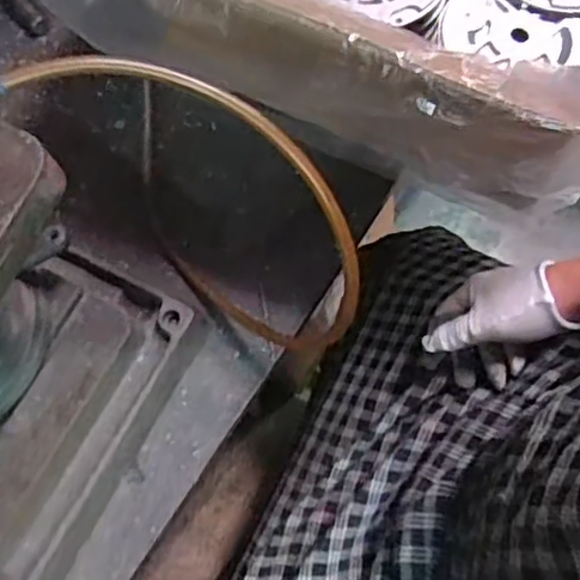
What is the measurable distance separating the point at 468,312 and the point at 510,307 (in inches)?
1.45

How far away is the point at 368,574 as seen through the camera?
2.089 ft

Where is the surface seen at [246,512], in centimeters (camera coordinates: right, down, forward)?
(-5.5, 29.8, 105.4)

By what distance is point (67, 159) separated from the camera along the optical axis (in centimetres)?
75.1

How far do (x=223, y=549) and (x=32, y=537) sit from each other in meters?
0.40

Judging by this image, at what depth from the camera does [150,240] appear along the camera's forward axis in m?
0.75

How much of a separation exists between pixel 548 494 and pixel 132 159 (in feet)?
1.87

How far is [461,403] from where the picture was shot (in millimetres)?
627

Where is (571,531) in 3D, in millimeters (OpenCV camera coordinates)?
(128, 108, 340)

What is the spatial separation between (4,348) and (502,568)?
43.7cm

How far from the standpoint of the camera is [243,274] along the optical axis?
2.448ft

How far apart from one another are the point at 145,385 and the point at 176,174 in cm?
25.2

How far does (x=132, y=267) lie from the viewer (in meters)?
0.75

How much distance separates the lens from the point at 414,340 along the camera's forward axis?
0.69 metres

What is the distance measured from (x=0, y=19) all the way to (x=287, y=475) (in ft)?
2.06

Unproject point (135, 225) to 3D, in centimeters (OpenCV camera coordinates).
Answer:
(-15.3, -6.8, 75.3)

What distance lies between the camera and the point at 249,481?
107.2cm

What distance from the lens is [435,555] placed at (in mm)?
560
